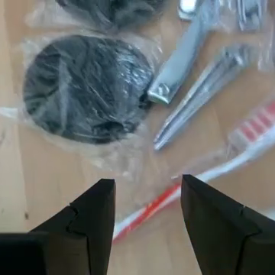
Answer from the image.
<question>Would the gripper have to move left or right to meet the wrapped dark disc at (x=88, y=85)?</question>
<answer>left</answer>
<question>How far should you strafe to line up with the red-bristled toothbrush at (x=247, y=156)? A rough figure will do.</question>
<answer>63 millimetres to the right</answer>
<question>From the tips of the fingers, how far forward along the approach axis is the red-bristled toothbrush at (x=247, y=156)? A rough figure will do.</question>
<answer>37 millimetres</answer>
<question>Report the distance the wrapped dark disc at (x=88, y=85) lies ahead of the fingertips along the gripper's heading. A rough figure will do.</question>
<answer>85 millimetres</answer>
